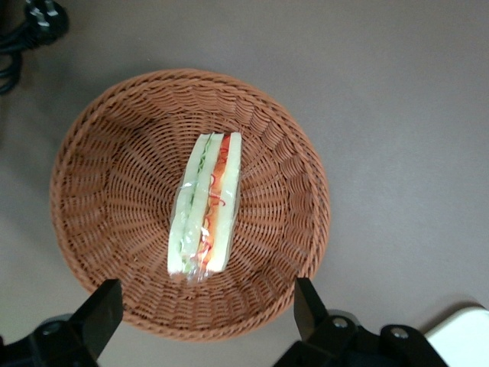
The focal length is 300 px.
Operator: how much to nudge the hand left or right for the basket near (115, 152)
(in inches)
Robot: 5.4 in to the left
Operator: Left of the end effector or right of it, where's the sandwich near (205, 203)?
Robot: left
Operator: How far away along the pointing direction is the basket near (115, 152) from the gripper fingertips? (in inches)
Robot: roughly 7.4 in
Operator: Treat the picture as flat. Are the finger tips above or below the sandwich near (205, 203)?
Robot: below
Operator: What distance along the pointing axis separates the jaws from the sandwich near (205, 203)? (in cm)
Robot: roughly 10.0 cm
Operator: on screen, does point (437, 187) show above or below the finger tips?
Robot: above
